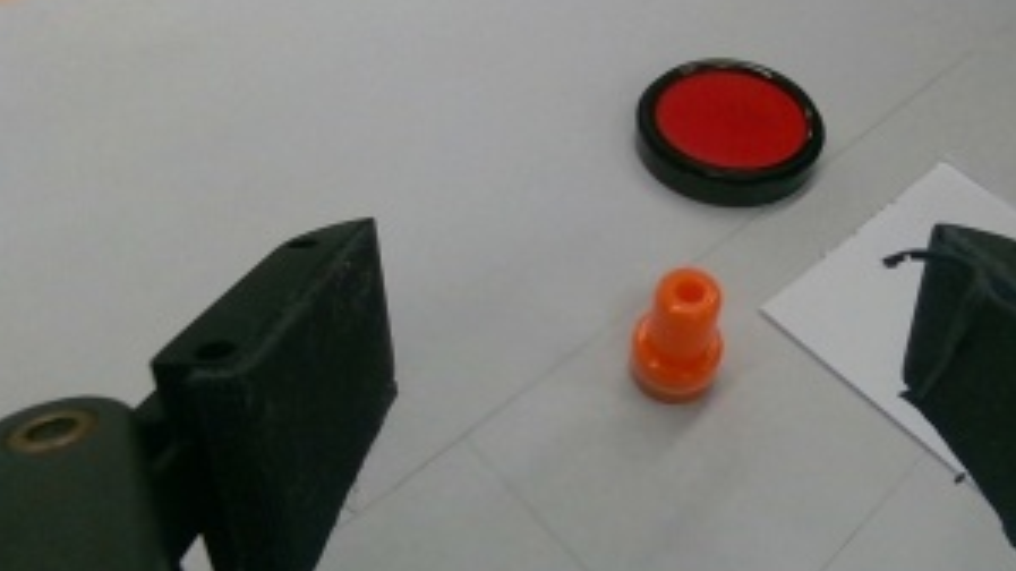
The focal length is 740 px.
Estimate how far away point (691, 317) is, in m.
0.19
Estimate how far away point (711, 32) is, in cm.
32.0
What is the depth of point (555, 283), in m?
0.24
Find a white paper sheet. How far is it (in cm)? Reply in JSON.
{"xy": [844, 310], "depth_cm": 23.5}
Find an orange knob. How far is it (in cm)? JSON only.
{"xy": [674, 338], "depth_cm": 19.6}
